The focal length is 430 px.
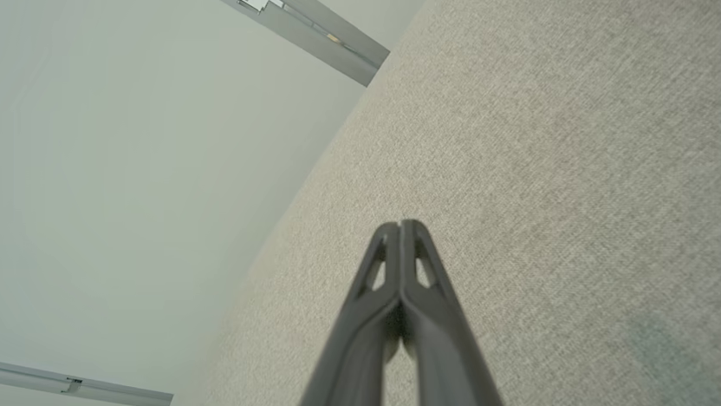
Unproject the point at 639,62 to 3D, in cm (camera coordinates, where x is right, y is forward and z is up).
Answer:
(11.4, 16.6, 5.7)

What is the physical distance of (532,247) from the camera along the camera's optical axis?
18.0 centimetres

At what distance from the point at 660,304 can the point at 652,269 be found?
0.039 feet

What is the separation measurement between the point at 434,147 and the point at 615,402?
0.597 ft

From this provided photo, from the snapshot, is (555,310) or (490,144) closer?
(555,310)

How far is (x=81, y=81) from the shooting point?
463 mm

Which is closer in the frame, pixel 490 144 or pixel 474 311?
pixel 474 311

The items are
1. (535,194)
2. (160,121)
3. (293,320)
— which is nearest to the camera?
(535,194)

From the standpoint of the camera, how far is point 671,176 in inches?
5.55

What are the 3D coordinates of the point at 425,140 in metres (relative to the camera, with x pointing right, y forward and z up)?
(0.046, 0.296, 0.043)

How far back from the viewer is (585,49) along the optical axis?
0.194 metres

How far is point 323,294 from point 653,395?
0.240 meters

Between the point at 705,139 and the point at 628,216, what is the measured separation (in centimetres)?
3.5

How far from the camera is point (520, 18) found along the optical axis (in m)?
0.251

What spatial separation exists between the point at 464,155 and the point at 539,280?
98 millimetres

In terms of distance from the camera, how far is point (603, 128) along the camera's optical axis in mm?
171

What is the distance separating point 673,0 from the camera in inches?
6.39

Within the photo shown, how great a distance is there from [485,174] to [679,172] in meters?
0.095

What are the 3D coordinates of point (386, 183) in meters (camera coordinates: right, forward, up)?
(0.020, 0.322, 0.015)

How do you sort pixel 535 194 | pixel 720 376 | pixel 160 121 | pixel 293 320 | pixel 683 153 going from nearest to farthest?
pixel 720 376
pixel 683 153
pixel 535 194
pixel 293 320
pixel 160 121

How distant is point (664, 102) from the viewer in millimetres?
152

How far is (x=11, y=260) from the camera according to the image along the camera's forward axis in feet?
2.014

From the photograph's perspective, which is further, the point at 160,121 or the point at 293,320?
the point at 160,121
